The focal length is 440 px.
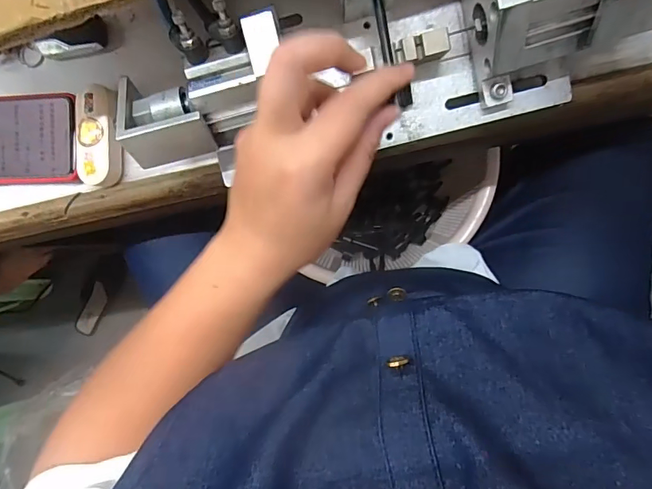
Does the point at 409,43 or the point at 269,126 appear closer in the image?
the point at 269,126

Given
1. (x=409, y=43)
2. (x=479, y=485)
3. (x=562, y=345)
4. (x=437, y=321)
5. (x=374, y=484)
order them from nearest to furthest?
(x=479, y=485)
(x=374, y=484)
(x=562, y=345)
(x=437, y=321)
(x=409, y=43)

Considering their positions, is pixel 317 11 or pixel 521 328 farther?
pixel 317 11

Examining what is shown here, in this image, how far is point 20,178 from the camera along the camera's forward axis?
15.07 inches

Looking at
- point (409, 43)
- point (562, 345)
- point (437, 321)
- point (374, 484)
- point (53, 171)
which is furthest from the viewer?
point (53, 171)

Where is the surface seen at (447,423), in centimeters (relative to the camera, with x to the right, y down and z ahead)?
(5.6, 8.2, 20.4)

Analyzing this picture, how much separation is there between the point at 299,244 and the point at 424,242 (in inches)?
15.51

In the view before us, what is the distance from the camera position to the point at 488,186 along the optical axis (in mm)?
548

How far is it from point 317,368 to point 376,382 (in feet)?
0.109

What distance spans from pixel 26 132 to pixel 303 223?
11.93 inches

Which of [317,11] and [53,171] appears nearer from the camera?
[317,11]

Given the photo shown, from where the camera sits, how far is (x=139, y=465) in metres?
0.234

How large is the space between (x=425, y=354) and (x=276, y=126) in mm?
145

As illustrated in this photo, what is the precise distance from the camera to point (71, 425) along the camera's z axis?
11.67 inches

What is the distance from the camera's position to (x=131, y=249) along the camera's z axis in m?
0.537

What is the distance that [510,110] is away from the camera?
342 millimetres

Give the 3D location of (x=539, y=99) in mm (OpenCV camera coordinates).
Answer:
(162, -110, 341)

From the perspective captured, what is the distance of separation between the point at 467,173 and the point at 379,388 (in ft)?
1.478

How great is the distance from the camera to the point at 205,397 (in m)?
0.263

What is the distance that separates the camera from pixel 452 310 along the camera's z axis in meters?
0.256

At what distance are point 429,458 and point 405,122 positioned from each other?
0.243m

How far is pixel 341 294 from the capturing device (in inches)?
17.73

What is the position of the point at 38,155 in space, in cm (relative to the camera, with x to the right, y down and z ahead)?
(-25.3, -7.8, 37.7)
